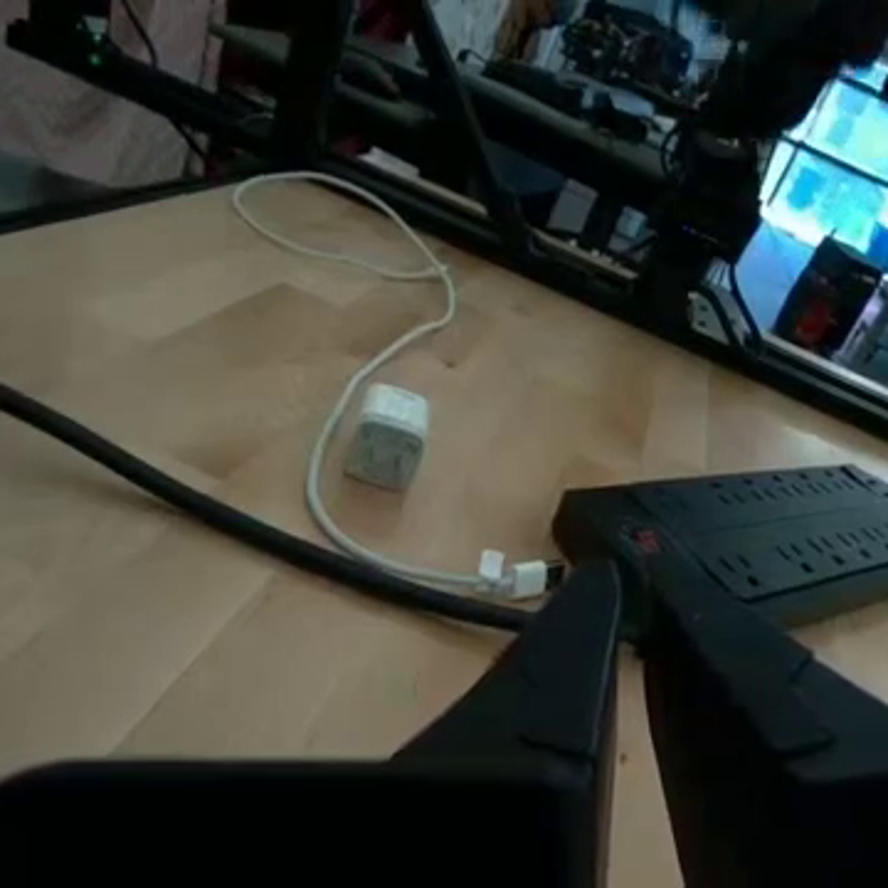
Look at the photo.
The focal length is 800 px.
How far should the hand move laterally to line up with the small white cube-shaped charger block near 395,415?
Left 8.0 centimeters.

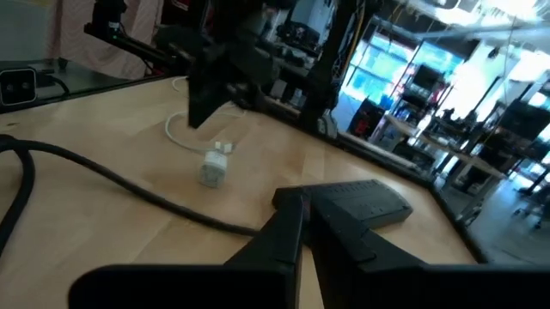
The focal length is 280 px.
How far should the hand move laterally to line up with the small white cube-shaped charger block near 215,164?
Left 9.1 centimeters.

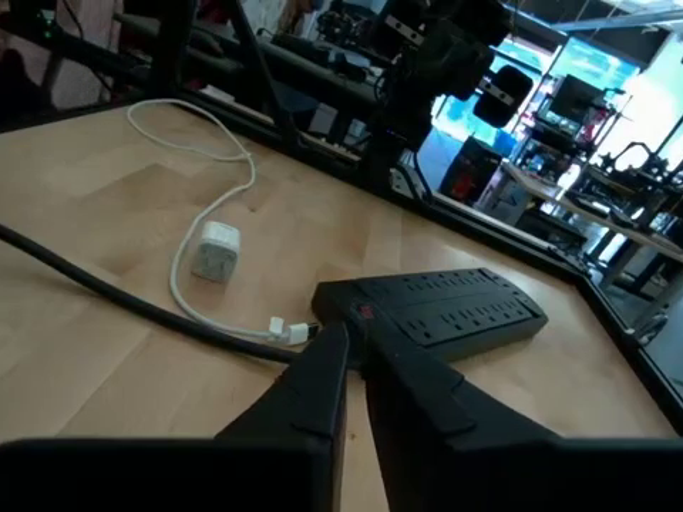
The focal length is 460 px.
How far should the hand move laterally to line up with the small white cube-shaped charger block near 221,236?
Left 8.0 centimeters.

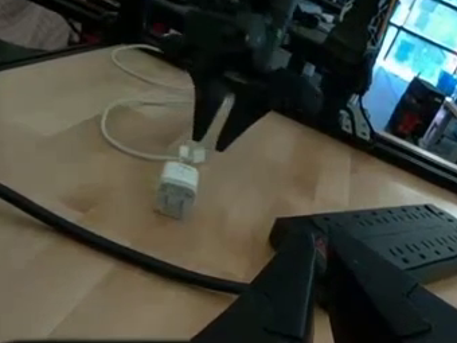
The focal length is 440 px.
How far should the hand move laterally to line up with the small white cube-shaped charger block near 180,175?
Left 9.1 centimeters.

